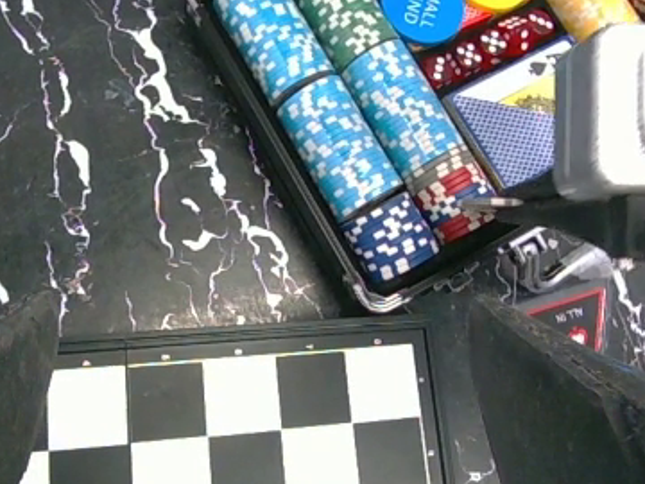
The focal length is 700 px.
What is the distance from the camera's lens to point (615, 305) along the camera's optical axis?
0.421 meters

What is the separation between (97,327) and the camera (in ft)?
1.151

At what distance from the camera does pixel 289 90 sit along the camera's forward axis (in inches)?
14.14

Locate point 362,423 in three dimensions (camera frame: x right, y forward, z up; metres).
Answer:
(0.019, 0.349, -0.089)

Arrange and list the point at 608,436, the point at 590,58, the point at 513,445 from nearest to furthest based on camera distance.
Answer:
the point at 608,436
the point at 513,445
the point at 590,58

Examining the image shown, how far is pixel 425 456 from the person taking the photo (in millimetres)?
353

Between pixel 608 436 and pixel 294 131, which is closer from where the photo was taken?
pixel 608 436

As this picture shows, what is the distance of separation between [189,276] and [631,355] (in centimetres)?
25.5

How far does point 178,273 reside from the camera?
367 mm

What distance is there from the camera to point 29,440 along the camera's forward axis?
0.434 ft

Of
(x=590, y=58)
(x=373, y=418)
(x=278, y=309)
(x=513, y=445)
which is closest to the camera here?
(x=513, y=445)

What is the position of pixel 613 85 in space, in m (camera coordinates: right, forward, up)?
(0.068, 0.169, 0.037)

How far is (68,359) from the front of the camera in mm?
324

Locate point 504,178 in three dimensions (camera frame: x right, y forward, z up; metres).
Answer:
(0.098, 0.387, 0.035)

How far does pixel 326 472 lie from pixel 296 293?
0.306 feet

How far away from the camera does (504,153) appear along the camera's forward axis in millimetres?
392

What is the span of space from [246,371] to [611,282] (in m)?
0.225

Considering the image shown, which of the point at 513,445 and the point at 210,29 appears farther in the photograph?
the point at 210,29

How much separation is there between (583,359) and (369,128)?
28.6 centimetres

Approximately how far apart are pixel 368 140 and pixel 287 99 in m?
0.046

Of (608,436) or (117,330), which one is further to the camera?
(117,330)

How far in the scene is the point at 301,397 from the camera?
1.132 feet

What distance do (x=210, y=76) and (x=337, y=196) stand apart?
111mm
